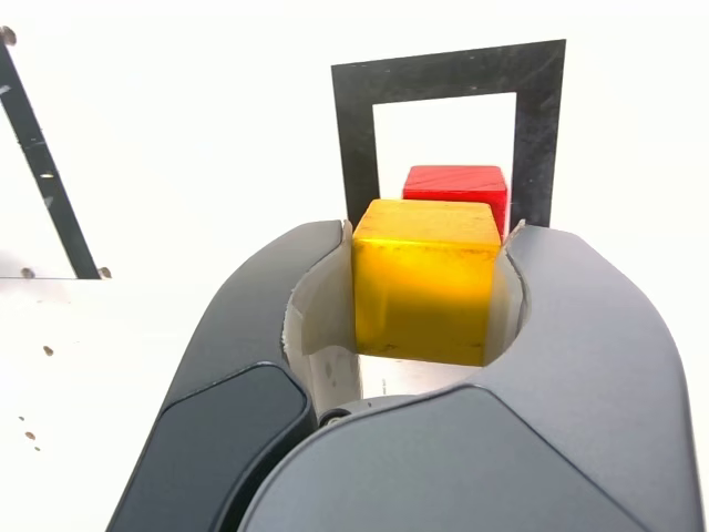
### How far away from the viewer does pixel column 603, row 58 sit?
16.9 cm

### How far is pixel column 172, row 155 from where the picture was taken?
22.8 cm

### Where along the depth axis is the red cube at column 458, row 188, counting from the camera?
16.5 cm

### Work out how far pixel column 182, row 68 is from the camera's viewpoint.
20.7 cm

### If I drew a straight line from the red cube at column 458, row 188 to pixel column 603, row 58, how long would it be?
7.9 cm

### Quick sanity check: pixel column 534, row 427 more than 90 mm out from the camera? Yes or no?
No

